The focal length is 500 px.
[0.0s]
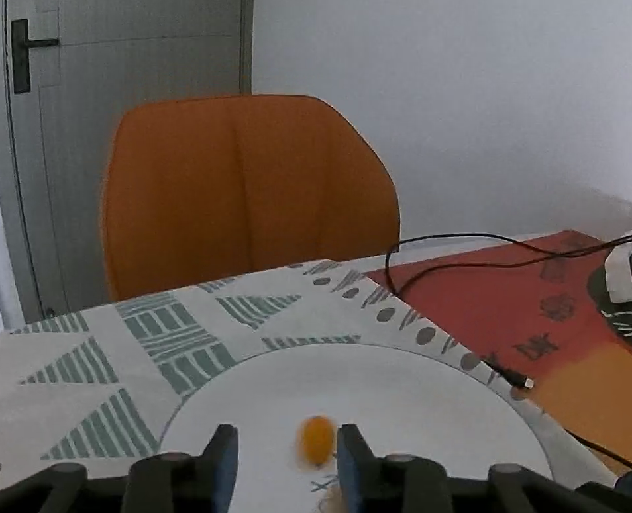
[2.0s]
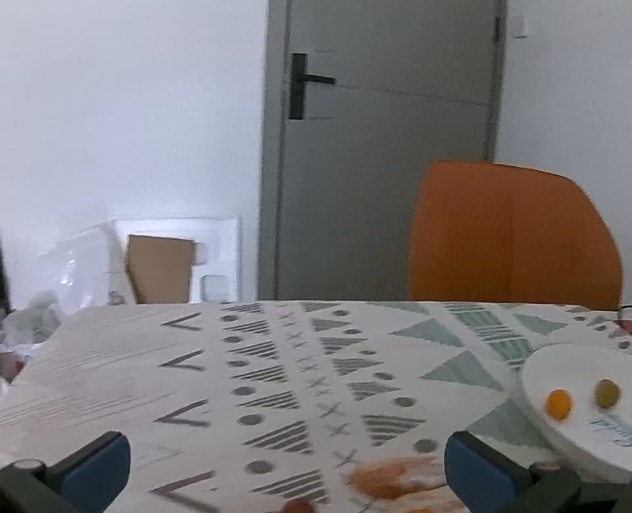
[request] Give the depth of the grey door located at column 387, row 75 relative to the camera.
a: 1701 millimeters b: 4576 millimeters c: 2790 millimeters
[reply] a
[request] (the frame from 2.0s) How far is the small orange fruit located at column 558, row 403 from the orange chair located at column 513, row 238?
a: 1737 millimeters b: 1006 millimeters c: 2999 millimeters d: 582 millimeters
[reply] d
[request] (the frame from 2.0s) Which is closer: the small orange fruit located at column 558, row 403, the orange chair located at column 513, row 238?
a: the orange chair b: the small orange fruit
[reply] b
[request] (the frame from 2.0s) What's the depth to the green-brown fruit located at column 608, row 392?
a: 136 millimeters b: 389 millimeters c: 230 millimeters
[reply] b
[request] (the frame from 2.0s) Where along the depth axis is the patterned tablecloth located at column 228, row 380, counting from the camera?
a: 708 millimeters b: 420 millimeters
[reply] b
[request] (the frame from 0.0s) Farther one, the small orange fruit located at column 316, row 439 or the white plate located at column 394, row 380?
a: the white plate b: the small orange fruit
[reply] a
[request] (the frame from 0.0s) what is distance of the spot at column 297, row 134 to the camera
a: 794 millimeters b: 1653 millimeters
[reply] a
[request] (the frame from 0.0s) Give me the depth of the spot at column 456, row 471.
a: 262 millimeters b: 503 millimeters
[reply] a
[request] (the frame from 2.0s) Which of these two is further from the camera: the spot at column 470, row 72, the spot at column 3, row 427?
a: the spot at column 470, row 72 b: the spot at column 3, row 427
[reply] a
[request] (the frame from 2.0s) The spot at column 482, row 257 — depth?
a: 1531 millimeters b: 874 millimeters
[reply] b
